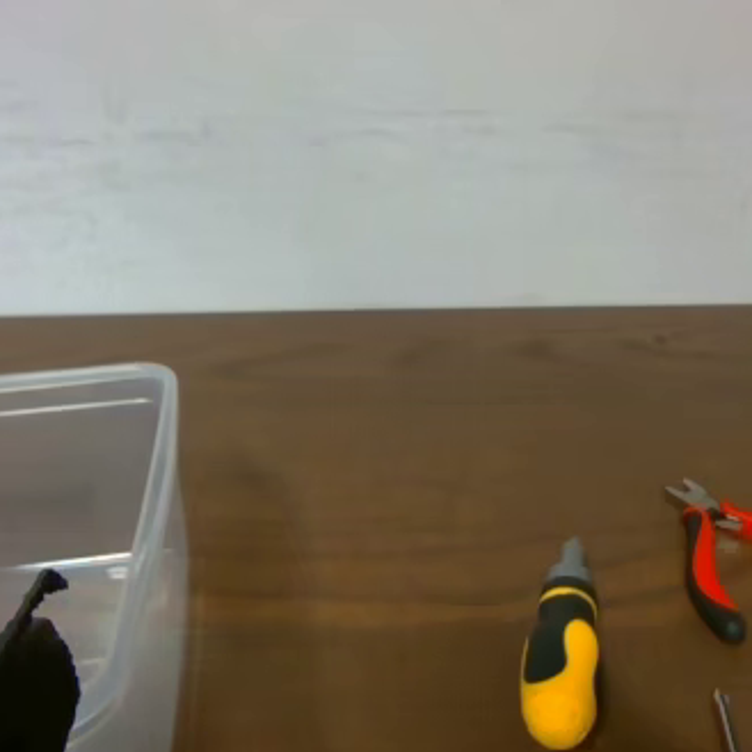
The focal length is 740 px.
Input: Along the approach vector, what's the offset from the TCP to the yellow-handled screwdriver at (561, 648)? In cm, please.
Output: 14.0 centimeters
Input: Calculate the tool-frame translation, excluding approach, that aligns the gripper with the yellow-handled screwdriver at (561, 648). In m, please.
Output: right 0.051 meters, then down 0.122 meters
